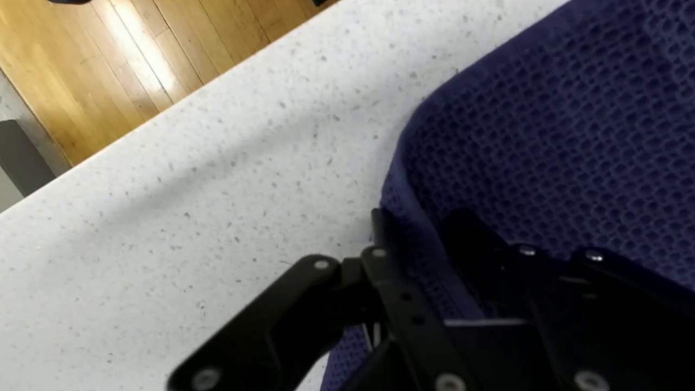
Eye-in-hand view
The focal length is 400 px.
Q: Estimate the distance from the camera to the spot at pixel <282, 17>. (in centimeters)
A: roughly 103.7 cm
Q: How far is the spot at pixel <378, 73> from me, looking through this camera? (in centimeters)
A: roughly 15.5 cm
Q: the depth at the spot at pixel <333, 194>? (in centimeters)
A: roughly 17.9 cm
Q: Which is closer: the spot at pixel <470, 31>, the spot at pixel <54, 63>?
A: the spot at pixel <470, 31>
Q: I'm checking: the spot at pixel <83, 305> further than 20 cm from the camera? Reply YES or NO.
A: YES
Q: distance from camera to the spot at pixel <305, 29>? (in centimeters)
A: roughly 15.5 cm
